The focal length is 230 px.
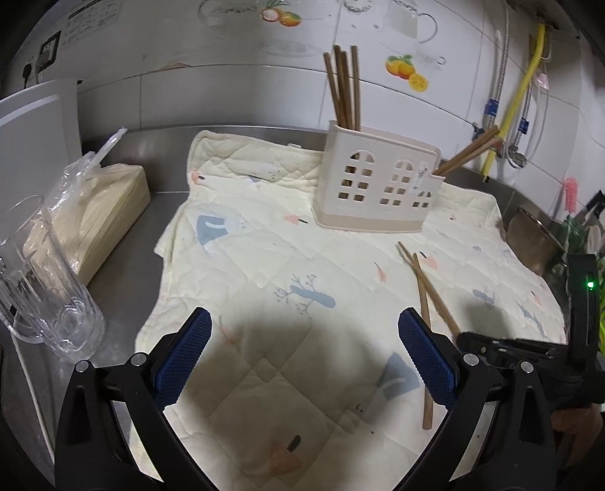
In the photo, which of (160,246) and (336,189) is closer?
(160,246)

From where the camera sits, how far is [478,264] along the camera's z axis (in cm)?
32.2

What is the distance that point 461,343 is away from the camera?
18.3cm

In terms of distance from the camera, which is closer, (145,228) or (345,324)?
(345,324)

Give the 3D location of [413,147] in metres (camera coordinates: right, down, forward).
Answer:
(0.141, -0.125, 0.260)

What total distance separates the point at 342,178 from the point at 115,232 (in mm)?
312

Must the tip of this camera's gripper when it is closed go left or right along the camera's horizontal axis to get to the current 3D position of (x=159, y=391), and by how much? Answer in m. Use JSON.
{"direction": "left", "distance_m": 0.048}

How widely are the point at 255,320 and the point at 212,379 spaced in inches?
2.62

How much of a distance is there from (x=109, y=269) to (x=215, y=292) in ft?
0.511

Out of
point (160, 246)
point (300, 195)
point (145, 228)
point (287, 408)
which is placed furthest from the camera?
point (300, 195)

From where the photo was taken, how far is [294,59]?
290 millimetres

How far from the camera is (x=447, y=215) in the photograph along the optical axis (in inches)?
17.46

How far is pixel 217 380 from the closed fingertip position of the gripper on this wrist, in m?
0.094

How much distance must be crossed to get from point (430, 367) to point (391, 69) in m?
0.447

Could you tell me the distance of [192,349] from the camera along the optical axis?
8.4cm

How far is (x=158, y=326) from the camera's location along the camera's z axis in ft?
0.520

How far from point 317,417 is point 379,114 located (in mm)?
453

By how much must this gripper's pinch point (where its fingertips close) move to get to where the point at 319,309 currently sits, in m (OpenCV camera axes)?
(0.014, 0.028, 0.085)

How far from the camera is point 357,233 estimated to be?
0.335 m

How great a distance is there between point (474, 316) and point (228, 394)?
285 millimetres

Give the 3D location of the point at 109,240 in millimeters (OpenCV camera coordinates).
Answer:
(-251, -5, 221)

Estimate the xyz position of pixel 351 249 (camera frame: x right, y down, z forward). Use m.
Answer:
(0.061, 0.006, 0.302)

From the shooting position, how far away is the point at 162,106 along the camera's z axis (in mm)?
296

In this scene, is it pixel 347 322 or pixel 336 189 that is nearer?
pixel 347 322

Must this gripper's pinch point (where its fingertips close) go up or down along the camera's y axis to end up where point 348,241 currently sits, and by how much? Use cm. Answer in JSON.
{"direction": "up", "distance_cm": 3.9}

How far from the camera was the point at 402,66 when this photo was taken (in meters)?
0.306

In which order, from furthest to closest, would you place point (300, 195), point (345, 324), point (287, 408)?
point (300, 195)
point (345, 324)
point (287, 408)
